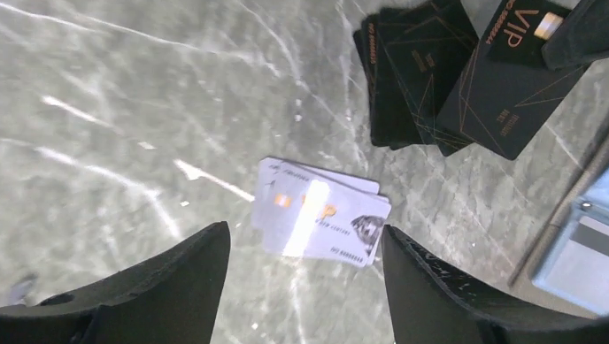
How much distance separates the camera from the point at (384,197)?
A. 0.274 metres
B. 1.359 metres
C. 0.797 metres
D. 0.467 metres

A

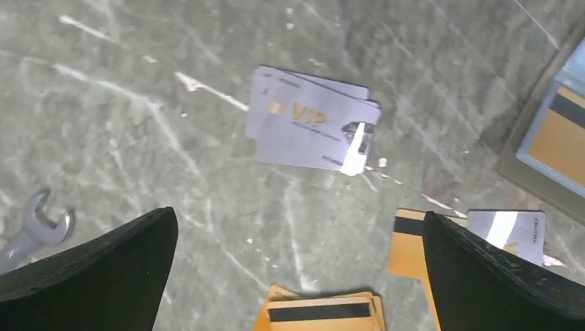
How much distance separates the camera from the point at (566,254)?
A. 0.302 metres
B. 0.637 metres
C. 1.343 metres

A

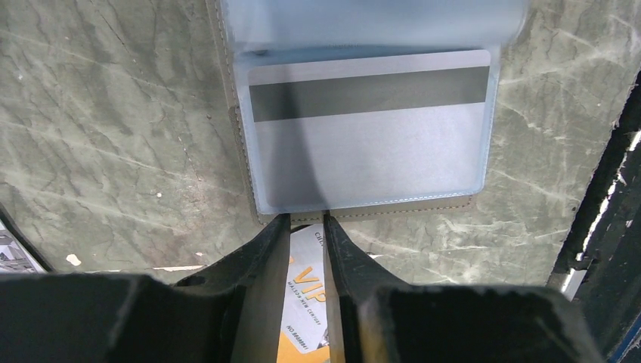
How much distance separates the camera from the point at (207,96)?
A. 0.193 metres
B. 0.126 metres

B

